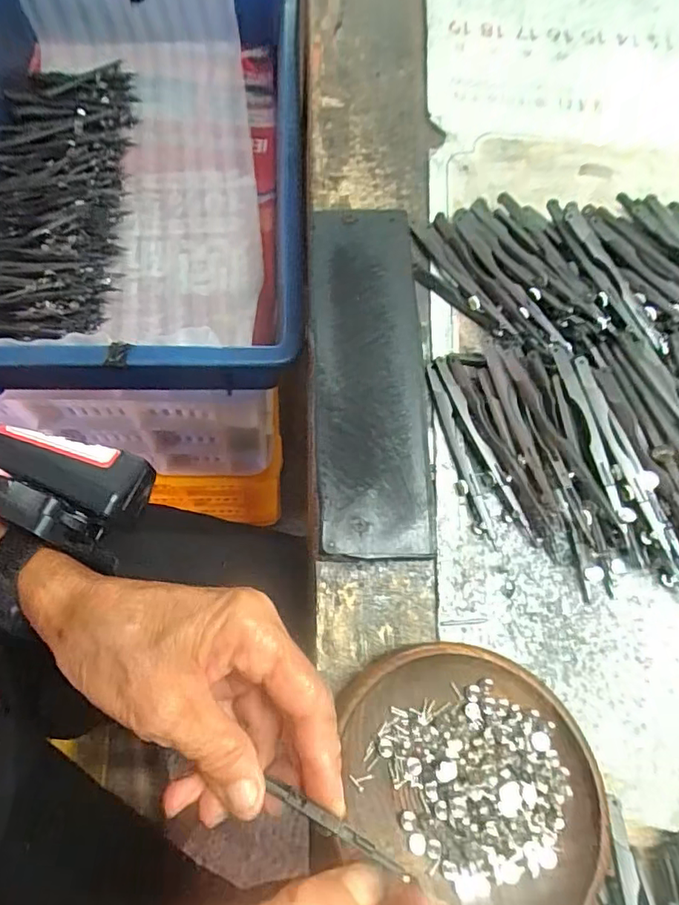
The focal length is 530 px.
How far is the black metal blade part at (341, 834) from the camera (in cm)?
18.7
